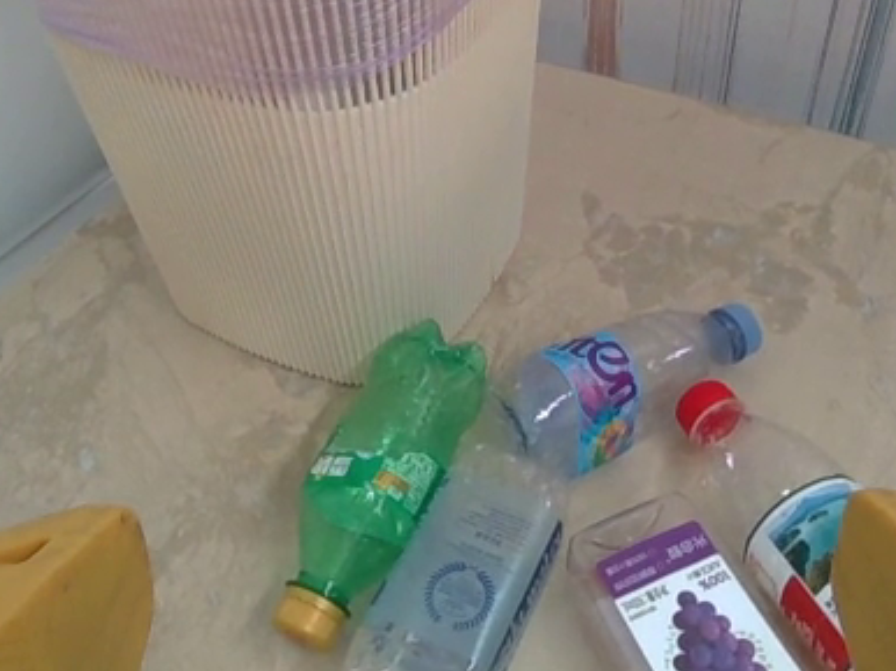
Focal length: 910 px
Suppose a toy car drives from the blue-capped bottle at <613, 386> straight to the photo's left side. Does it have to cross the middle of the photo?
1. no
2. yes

2.

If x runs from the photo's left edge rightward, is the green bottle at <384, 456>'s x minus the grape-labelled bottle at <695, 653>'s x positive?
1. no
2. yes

1.

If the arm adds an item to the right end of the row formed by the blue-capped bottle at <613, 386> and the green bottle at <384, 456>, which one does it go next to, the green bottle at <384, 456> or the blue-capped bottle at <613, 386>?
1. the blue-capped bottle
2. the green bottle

1.

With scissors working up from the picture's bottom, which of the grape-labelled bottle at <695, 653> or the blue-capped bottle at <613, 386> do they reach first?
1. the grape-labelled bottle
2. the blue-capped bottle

1.

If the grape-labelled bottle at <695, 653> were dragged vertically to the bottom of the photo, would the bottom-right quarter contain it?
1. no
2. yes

2.

